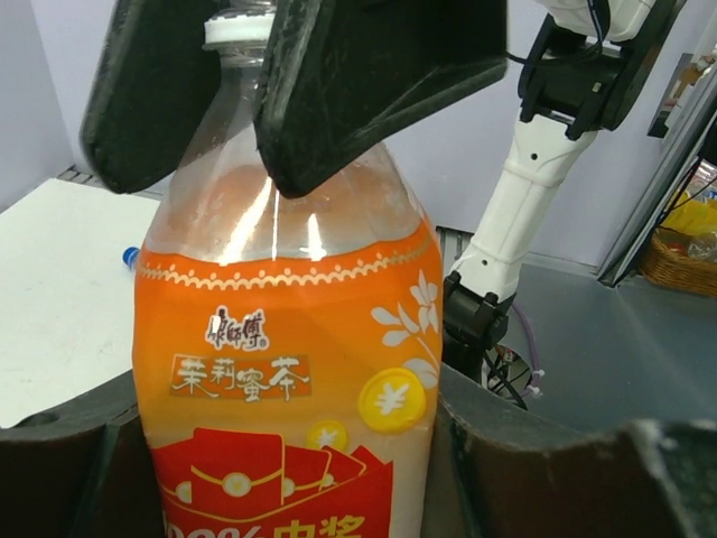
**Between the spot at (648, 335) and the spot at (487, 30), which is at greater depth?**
spot at (648, 335)

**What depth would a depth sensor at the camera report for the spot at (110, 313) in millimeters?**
648

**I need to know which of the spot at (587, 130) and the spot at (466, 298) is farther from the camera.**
spot at (466, 298)

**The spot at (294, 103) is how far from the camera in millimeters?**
73

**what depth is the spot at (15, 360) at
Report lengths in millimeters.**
570

